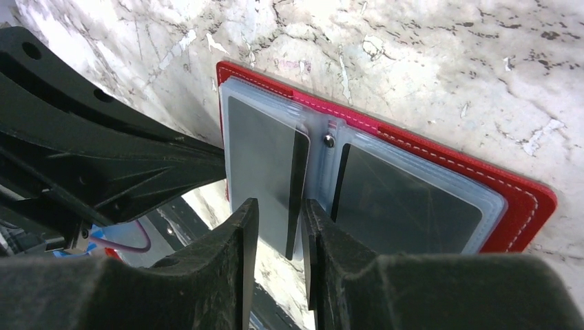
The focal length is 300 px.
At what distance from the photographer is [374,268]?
0.034 m

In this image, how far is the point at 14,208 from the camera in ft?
0.447

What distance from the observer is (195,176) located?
181 mm

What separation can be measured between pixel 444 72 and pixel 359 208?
0.208ft

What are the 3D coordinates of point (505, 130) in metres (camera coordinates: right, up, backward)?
(0.063, 0.011, -0.089)

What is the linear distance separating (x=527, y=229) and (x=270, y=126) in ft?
0.349

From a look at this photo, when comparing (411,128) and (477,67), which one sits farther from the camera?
(411,128)

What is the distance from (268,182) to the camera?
0.540 ft

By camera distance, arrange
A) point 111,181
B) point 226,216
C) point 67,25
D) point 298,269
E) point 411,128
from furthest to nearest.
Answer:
point 67,25
point 226,216
point 298,269
point 111,181
point 411,128

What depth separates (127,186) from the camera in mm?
167

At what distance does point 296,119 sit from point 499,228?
0.086 m

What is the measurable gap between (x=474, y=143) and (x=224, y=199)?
184mm

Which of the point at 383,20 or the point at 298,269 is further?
the point at 298,269

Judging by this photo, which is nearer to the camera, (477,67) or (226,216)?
(477,67)

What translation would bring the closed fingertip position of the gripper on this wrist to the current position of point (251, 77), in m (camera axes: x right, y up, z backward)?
(-0.015, 0.064, -0.003)

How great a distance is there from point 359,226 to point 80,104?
0.472 ft

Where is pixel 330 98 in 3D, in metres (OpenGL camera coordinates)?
(0.015, 0.029, -0.128)

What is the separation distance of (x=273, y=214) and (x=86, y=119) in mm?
106

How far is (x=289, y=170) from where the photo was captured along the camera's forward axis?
147 mm

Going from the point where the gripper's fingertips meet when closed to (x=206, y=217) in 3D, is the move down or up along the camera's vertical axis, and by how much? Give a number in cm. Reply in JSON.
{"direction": "down", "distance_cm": 2.9}

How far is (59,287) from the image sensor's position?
0.031 m

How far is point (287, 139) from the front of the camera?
0.459 ft

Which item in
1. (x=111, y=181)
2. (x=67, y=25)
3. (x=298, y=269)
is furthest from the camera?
(x=67, y=25)

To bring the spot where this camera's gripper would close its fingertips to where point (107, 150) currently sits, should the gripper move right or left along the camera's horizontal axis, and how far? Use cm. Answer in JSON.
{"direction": "left", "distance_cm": 8.2}

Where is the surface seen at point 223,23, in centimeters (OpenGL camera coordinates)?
(-3.7, 7.5, -15.5)

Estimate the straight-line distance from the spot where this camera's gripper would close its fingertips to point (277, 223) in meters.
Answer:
0.031

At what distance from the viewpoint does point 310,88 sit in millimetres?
133
